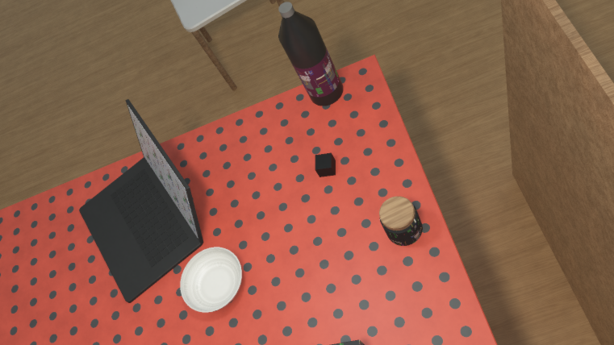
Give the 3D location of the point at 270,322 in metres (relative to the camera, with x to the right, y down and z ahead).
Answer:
(-0.077, 0.319, 1.303)

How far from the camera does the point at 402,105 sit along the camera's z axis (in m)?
2.59

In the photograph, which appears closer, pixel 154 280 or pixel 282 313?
pixel 282 313

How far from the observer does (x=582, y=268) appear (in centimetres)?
178.4

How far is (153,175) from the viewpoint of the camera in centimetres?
157.7

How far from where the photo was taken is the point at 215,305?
53.17 inches

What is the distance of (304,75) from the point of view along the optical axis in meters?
1.42

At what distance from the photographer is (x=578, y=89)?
4.017ft

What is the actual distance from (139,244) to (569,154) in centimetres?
104.8

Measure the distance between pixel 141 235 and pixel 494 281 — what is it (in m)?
1.25

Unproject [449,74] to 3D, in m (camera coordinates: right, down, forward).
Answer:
(0.594, -0.411, 2.591)

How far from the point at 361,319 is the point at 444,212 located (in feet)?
3.76

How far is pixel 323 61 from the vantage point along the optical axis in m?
1.40

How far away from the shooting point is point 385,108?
1.47 metres

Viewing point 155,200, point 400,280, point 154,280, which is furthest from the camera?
point 155,200

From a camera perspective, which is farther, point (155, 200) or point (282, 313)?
point (155, 200)

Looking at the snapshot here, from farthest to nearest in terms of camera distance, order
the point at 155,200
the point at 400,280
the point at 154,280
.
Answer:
the point at 155,200
the point at 154,280
the point at 400,280

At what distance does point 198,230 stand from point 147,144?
0.831ft

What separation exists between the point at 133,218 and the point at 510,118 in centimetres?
118.8

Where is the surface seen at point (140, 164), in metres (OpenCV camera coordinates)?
(-0.439, -0.022, 1.609)

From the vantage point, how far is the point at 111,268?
148.0 centimetres

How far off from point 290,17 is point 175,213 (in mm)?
555
